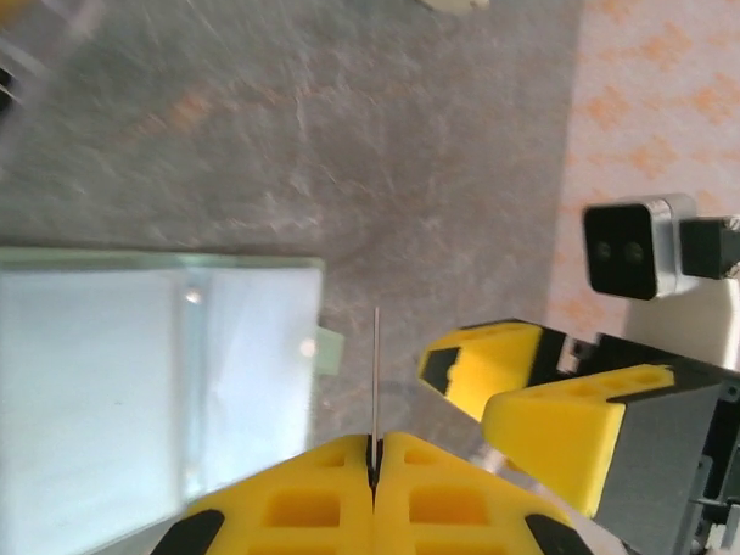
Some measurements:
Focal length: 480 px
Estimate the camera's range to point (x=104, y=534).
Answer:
6.3 in.
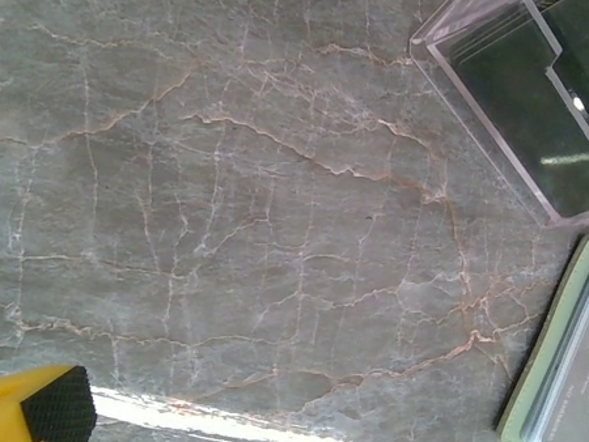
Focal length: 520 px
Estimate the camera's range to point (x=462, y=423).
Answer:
8.9 in.
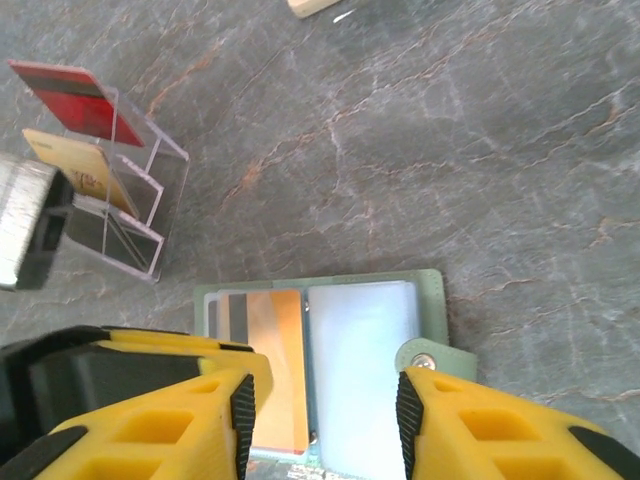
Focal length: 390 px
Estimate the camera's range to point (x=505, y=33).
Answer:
7.7 in.
